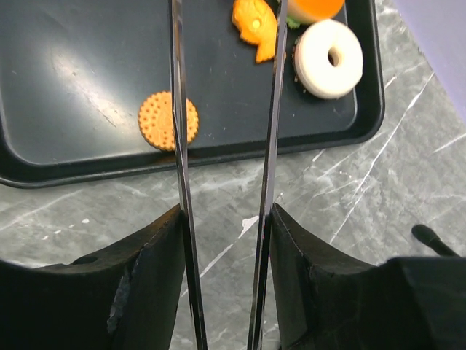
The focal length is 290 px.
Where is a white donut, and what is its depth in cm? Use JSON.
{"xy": [328, 39], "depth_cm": 25.7}
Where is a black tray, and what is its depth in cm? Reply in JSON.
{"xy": [81, 62], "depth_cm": 21.9}
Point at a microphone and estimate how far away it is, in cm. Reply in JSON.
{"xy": [424, 233], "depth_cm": 31.8}
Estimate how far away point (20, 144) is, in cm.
20.7
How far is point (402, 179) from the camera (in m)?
0.325
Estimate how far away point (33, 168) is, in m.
0.208
